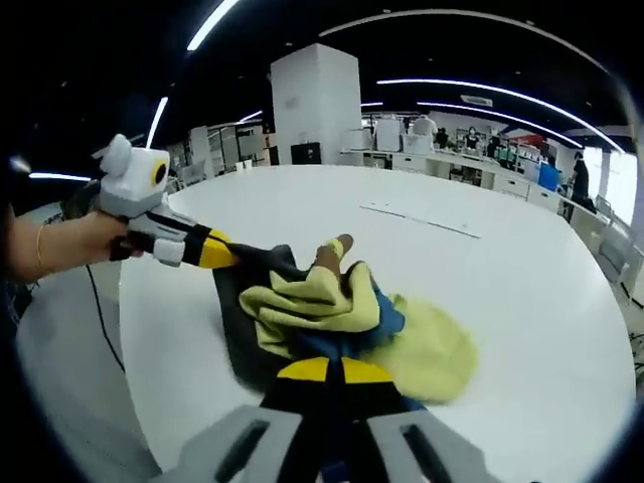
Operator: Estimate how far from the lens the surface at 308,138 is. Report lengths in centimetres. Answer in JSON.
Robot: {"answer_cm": 238.1}
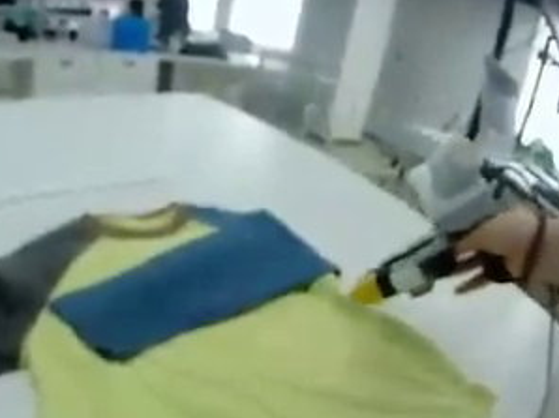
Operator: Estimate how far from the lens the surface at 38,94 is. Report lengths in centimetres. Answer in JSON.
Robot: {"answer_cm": 190.5}
